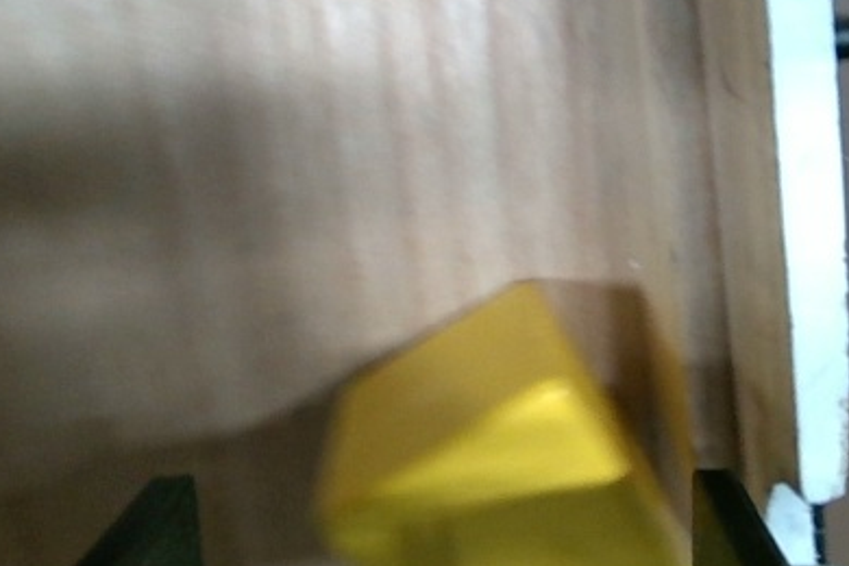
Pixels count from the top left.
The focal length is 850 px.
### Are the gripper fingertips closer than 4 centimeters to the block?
yes

